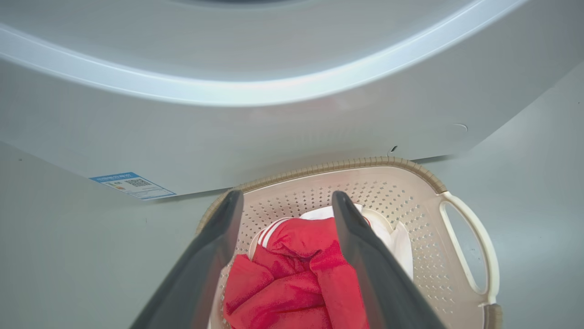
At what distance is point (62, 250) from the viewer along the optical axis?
11.96 inches

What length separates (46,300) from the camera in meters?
0.28

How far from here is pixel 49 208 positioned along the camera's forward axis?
31.8 cm

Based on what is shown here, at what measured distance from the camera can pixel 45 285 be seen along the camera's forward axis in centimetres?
28.8

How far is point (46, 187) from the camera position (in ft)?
1.07

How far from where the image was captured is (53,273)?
29.4 centimetres

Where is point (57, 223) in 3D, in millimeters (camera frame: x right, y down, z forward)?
(-344, 66, 313)

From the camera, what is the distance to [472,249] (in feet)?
1.24

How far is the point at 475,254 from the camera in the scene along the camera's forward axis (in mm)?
375

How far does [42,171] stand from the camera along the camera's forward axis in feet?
1.08
